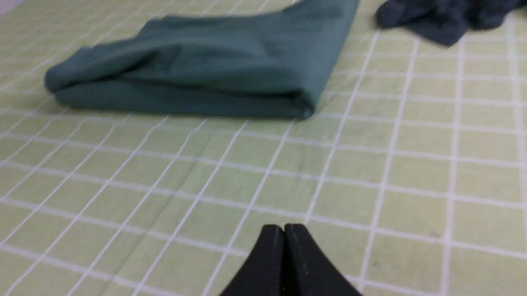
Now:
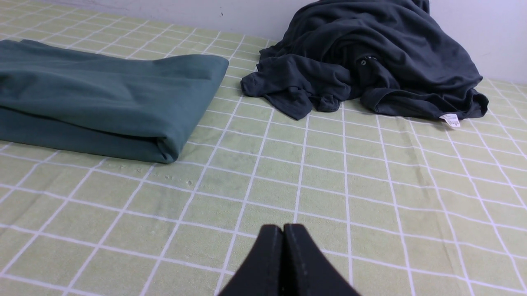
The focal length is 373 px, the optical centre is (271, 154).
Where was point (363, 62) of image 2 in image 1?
out of view
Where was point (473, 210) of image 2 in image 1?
out of view
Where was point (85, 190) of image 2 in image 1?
[233, 153]
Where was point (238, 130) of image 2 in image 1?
[377, 70]
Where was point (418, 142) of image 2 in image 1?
out of view
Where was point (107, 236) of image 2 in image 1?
[257, 197]
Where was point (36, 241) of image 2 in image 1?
[197, 205]
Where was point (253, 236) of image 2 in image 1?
[405, 189]
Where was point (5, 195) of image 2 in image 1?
[170, 163]
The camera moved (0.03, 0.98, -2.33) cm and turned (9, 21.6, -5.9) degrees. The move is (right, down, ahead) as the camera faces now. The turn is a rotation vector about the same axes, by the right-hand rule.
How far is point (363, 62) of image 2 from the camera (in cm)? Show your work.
In image 1: out of view, so can't triangulate
Depth ≈ 56.9 cm
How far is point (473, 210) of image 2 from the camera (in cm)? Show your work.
In image 1: out of view, so can't triangulate
Depth ≈ 40.4 cm
